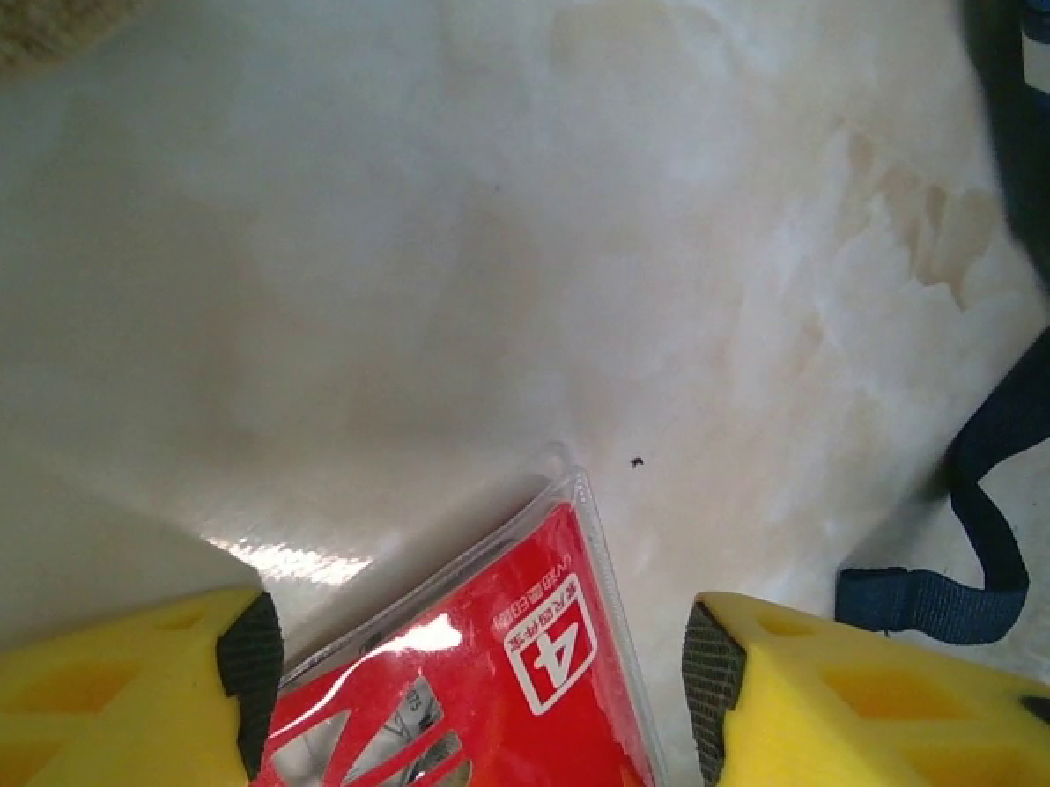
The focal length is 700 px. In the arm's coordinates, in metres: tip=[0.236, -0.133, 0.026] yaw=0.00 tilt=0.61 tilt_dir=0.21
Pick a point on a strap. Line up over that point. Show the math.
Strap: pixel (994, 551)
Spot straight below the gripper: (421, 565)
Error right in the image ≈ 0.159 m
Error up in the image ≈ -0.042 m, ignoring height (the point only appears above the landing spot because of the viewpoint)
Image right, in the arm's axes = (cos(yaw), sin(yaw)) = (cos(0.00), sin(0.00)) = (1.000, 0.000)
Image up, in the arm's axes = (-sin(yaw), cos(yaw)) = (0.000, 1.000)
Move = error right * image right + error up * image up = 0.159 * (1.000, 0.000) + (-0.042) * (0.000, 1.000) = (0.159, -0.042) m
New position = tip + move = (0.236, -0.133) + (0.159, -0.042) = (0.395, -0.175) m
Distance to move = sqrt(0.159^2 + (-0.042)^2) = 0.164 m
Lined up before the move (within 0.02 m)? 0.164 >= 0.02, so no
